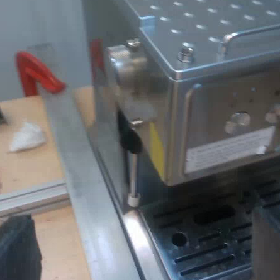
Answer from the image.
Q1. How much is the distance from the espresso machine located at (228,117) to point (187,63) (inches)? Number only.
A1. 2

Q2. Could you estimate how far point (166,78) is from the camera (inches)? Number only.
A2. 9

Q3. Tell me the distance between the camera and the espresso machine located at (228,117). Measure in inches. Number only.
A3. 10

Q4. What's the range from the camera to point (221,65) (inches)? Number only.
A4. 9

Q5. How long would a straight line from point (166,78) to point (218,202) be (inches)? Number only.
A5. 11

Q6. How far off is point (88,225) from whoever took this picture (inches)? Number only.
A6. 18

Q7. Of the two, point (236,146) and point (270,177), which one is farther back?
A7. point (270,177)

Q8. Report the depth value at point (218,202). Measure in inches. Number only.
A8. 19

